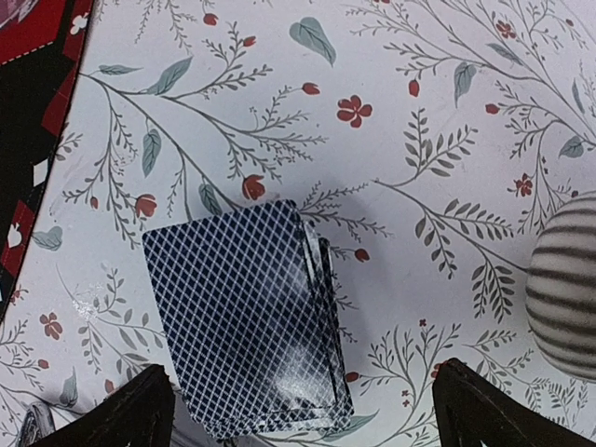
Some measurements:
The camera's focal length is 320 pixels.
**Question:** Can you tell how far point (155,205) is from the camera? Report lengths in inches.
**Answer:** 5.5 in

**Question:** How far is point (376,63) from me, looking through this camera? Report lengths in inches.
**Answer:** 5.8 in

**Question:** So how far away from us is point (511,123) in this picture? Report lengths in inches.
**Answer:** 5.9 in

